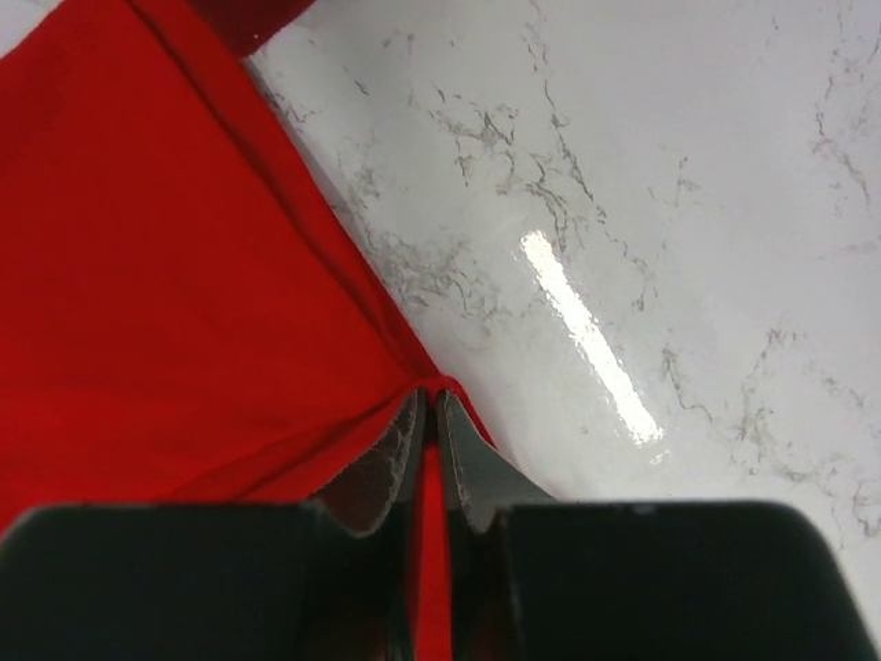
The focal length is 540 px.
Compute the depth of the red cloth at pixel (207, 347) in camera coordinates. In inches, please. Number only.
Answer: 6
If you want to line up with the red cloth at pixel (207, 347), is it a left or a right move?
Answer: left
